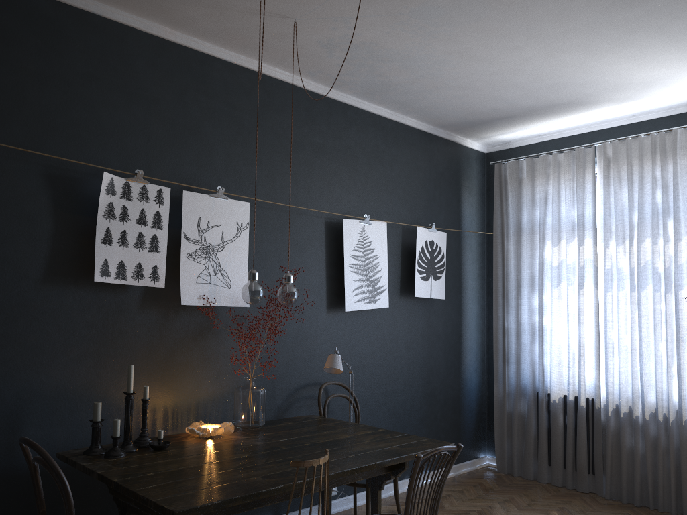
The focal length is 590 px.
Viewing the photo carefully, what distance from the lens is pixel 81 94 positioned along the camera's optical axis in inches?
121

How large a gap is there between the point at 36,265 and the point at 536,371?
12.9 feet

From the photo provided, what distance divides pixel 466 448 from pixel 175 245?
332 centimetres

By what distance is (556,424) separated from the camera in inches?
192

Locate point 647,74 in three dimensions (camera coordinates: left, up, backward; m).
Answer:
(-2.01, 1.28, -3.95)

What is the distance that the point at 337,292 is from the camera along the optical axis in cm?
428

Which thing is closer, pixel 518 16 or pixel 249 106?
pixel 518 16

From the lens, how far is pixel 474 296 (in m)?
5.52

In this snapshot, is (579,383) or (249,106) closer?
(249,106)

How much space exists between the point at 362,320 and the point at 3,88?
2.71m

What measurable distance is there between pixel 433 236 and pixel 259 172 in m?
1.72

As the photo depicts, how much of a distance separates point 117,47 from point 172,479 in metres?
2.27

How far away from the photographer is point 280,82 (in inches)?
158

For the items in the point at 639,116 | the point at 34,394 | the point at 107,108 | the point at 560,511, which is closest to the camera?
the point at 34,394

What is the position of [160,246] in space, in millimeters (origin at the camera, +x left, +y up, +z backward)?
(998, 112, -3237)

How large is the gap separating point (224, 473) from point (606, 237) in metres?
3.53

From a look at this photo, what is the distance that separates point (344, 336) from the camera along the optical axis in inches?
170

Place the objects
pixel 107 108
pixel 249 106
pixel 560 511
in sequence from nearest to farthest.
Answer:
pixel 107 108, pixel 249 106, pixel 560 511

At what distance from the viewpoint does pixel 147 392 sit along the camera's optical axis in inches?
116

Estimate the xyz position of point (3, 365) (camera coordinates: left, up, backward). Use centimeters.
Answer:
(158, -46, -277)

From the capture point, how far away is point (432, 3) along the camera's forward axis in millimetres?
3080

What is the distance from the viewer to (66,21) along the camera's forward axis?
3.03 meters

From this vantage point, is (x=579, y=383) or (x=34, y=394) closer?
(x=34, y=394)
